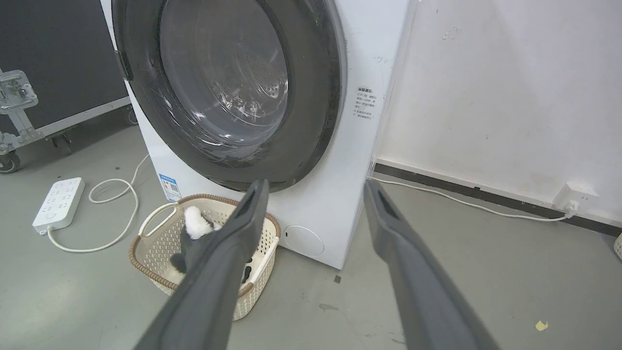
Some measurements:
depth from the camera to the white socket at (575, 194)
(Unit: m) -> I'd estimate 0.758 m.
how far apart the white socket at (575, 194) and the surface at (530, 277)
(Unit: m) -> About 0.359 m, straight-line.
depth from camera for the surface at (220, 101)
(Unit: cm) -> It's roughly 53.5 cm from the lens.
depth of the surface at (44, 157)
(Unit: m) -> The depth is 1.012 m.
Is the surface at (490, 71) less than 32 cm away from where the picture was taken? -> Nope
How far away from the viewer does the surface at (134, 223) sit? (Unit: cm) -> 73.5 cm.
